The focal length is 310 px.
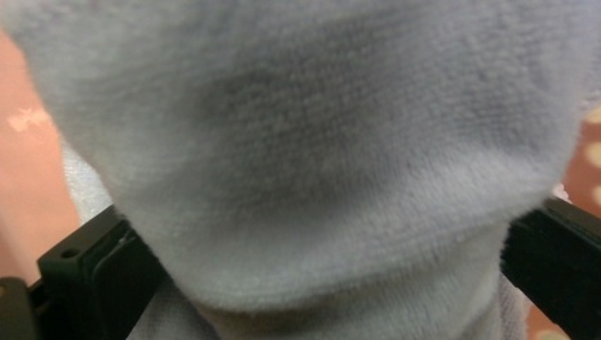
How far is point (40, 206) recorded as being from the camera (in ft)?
0.348

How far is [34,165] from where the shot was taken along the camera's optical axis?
4.09 inches

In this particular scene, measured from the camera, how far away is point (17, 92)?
0.326 ft

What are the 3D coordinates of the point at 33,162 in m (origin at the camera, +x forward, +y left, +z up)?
(0.104, 0.091, 0.003)

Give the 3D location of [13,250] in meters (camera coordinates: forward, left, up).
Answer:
(0.106, 0.100, -0.028)

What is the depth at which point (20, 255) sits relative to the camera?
10.7 cm

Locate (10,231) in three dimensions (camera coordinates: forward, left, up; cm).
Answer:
(10.6, 10.1, -2.1)

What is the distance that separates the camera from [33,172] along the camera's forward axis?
104mm

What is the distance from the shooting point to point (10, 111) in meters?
0.100

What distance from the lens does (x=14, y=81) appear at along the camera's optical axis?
0.324ft

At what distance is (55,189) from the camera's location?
0.347ft

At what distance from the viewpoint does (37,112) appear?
0.101 metres
